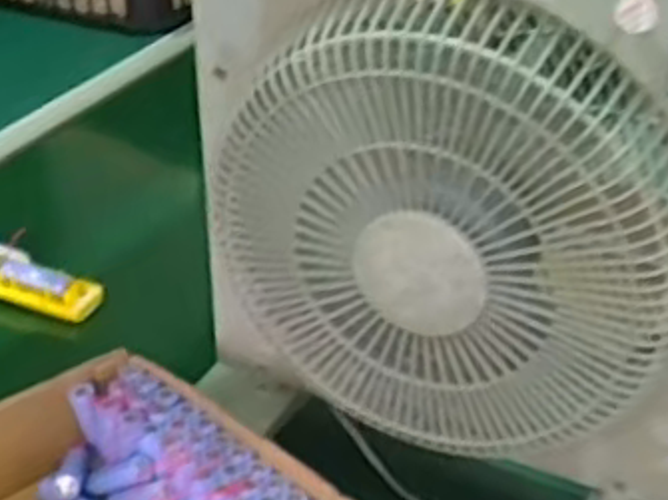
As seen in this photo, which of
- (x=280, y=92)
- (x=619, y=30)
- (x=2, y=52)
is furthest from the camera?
(x=2, y=52)

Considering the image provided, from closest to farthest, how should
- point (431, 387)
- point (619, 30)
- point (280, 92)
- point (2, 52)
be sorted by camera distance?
1. point (619, 30)
2. point (280, 92)
3. point (431, 387)
4. point (2, 52)

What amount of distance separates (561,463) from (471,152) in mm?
287

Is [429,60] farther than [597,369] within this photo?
No

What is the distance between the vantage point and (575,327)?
2.157 ft

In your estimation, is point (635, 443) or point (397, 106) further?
point (635, 443)

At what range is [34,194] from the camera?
5.702 ft

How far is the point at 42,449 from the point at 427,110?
38.1 cm

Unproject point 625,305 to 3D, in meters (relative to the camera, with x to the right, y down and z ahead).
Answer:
(0.169, 0.032, 0.639)

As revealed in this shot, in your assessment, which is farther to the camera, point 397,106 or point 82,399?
point 82,399

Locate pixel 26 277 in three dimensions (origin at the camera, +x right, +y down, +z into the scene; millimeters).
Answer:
(-276, 26, 1019)

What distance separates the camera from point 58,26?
5.633 feet

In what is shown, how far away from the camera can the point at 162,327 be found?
1.704 meters

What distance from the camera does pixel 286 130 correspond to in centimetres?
66.8

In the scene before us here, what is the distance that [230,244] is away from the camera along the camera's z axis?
752 mm

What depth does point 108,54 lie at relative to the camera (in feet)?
5.611

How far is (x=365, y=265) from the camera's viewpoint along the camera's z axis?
68.8cm

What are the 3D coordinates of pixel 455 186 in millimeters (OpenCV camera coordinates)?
(70, -37, 641)

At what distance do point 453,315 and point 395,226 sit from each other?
0.230 ft

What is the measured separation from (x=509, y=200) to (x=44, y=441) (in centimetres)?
38.0

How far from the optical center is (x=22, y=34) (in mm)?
1731

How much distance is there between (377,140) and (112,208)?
1.097 metres

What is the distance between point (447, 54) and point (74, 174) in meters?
1.183
